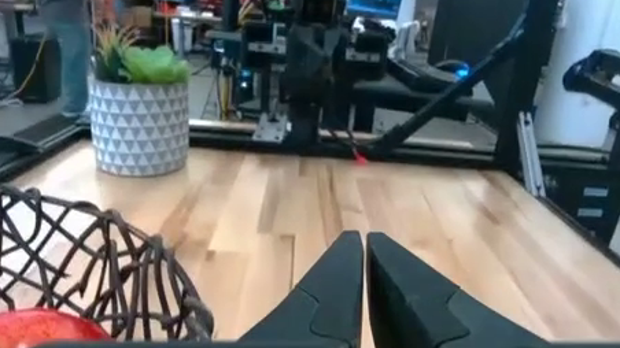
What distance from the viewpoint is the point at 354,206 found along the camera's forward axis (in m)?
0.451

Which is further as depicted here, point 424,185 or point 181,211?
point 424,185

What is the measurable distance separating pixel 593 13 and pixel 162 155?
2.865 metres

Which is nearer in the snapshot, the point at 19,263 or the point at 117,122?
the point at 19,263

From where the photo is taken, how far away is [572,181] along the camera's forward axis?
0.680m

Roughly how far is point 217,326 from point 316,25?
1.149 feet

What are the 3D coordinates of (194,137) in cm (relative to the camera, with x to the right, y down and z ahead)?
(-14.2, -4.5, 55.0)

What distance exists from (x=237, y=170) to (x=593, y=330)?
36.1 centimetres

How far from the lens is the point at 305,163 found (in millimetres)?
528

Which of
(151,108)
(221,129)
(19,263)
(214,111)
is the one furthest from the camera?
(214,111)

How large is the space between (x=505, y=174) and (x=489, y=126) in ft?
0.466

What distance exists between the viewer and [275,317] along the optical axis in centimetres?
6.6

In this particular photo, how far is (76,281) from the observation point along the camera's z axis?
321 millimetres

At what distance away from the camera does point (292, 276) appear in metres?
0.348

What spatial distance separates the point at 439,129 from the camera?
0.677m

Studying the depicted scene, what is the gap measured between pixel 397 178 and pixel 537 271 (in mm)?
186

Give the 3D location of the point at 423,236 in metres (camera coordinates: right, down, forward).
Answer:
(0.106, 0.058, 0.413)

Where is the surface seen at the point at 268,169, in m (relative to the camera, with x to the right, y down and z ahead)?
(-0.047, -0.005, 0.508)

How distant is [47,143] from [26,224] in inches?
6.33

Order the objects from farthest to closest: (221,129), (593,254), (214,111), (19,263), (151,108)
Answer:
(214,111) > (221,129) > (151,108) > (593,254) > (19,263)

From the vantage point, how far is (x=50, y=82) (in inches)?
122.88

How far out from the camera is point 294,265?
360 millimetres

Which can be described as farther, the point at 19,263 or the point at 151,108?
the point at 151,108
